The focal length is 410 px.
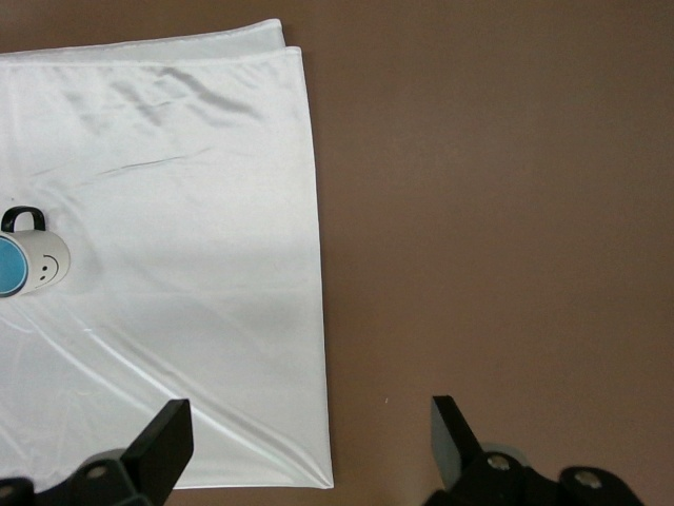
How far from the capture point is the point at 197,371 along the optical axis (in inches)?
25.55

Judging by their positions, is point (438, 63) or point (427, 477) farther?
point (427, 477)

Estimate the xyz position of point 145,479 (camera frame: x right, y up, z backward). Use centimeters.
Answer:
(-5.5, -6.4, -11.5)

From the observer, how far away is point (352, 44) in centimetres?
56.5

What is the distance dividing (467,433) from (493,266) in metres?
0.522

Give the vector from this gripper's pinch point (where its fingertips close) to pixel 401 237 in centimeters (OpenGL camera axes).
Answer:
(10.3, 8.5, -44.0)

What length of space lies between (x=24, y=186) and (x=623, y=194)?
88.8 cm

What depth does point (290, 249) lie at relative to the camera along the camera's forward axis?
61.2cm

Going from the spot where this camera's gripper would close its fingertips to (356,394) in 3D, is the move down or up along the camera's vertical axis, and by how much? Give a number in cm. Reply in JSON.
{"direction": "down", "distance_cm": 16.2}

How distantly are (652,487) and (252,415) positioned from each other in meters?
0.652

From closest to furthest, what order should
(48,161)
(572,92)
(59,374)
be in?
(572,92), (48,161), (59,374)

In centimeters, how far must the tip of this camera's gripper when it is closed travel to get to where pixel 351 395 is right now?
51.0

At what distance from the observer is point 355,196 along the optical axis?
597 millimetres

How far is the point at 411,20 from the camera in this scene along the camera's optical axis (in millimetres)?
557

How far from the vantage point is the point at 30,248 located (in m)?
0.536

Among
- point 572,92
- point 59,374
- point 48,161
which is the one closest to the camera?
point 572,92

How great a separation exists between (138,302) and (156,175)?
0.199 metres

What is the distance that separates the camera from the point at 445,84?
56.8cm

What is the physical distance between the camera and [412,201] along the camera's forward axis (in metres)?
0.595

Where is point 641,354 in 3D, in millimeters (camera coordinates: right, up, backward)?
(462, -153, -616)

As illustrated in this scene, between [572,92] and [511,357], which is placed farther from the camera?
[511,357]

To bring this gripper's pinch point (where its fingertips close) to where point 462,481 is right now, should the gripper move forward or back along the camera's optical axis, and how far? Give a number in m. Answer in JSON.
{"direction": "back", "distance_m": 0.064}

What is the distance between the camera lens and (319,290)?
62.0cm

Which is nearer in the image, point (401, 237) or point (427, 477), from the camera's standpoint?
point (401, 237)

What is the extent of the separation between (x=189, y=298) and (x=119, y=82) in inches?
13.06

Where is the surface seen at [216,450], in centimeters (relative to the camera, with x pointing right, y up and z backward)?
(-20.3, -32.4, -66.9)

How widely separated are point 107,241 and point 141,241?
0.053 m
